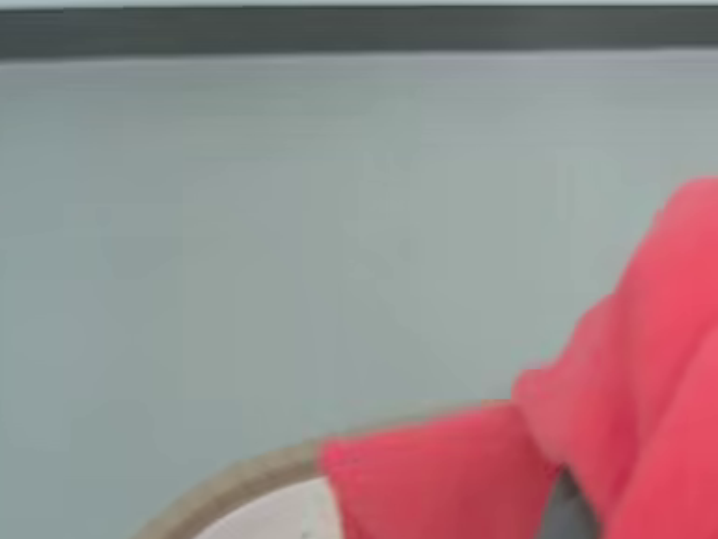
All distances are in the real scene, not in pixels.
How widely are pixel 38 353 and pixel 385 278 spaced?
0.524ft

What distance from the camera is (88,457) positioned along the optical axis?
1.497ft

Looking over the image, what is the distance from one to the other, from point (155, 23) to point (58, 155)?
0.087 metres

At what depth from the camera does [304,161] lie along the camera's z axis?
1.740ft

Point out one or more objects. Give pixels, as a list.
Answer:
- red clothing (698, 386)

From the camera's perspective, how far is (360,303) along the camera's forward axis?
48.4 centimetres

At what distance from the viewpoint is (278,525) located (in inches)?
12.14

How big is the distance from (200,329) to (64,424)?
0.070 meters

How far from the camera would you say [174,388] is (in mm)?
470

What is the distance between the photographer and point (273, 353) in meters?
0.474

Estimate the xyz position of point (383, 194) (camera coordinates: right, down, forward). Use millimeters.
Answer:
(14, -40, 515)

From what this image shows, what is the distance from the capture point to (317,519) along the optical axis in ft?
1.027

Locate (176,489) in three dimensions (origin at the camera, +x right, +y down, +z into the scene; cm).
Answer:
(-7.6, 9.8, 44.5)

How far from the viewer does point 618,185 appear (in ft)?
1.665
